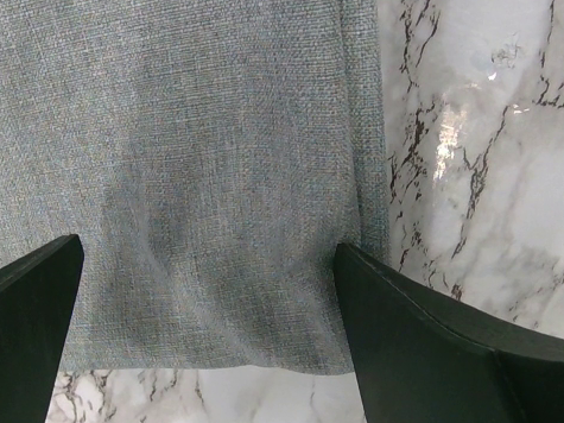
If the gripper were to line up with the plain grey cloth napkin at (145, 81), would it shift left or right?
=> left
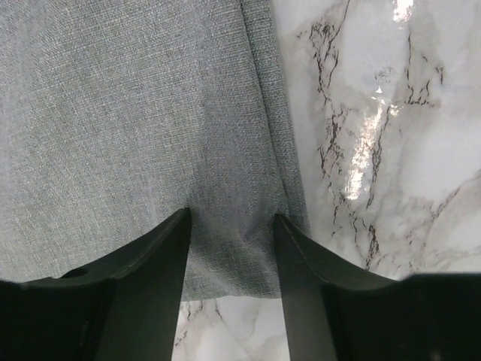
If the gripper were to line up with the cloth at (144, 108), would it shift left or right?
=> left
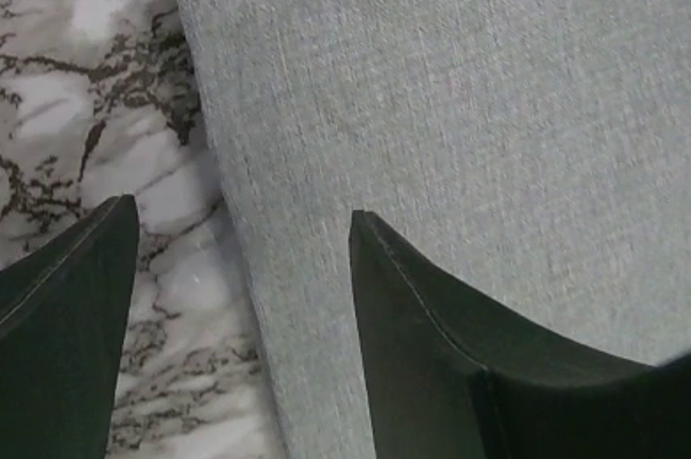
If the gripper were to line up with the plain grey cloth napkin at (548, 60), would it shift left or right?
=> right
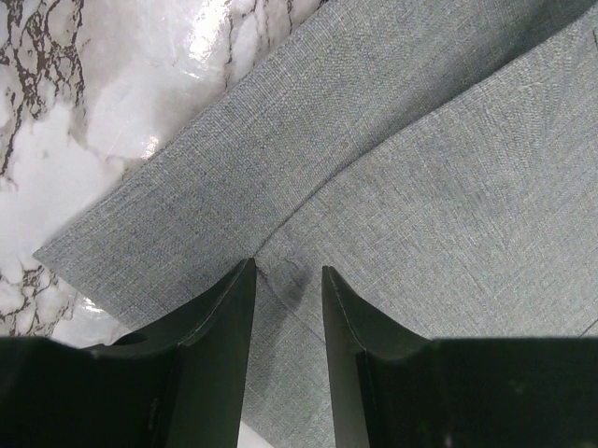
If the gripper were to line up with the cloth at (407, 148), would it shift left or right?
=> right
